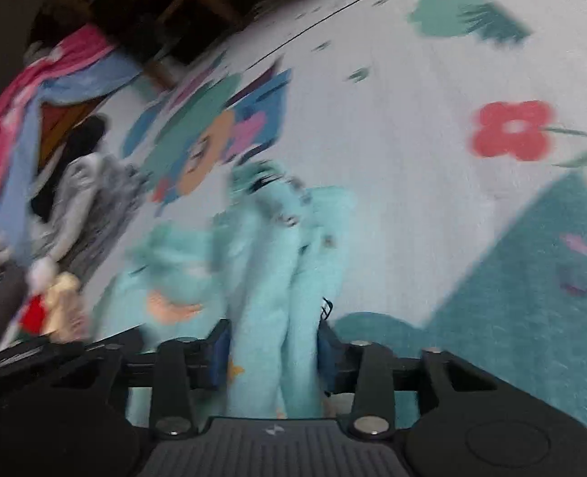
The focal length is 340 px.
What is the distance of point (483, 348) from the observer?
0.387 ft

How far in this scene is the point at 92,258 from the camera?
1.703ft

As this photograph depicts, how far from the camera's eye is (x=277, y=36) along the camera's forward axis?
56.7 cm

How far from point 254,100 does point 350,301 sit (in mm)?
355

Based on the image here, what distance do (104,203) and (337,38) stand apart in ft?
1.41

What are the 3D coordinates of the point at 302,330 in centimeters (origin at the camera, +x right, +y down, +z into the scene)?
(0.4, 3.5, 12.6)

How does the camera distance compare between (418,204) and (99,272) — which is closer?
(418,204)

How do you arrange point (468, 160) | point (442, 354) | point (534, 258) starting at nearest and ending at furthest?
point (442, 354)
point (534, 258)
point (468, 160)

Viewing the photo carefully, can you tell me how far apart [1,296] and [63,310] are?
11.4 centimetres

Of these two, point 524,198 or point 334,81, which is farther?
point 334,81

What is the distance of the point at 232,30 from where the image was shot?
101.4 centimetres

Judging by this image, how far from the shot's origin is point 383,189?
0.660ft

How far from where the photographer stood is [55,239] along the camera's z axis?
464mm

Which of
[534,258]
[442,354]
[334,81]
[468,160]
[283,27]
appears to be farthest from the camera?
[283,27]

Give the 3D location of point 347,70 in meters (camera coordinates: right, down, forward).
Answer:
(0.057, -0.173, 0.315)

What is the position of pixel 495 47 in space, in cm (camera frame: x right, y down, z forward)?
(16.0, -15.0, 19.7)

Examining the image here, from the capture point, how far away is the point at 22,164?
2.070 feet

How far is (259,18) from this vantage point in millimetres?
835

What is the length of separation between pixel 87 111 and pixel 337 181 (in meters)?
0.96

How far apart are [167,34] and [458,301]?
125.4 centimetres

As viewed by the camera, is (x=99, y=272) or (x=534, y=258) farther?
(x=99, y=272)

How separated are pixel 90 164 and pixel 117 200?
82 millimetres

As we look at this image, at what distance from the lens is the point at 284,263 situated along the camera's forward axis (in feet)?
0.48
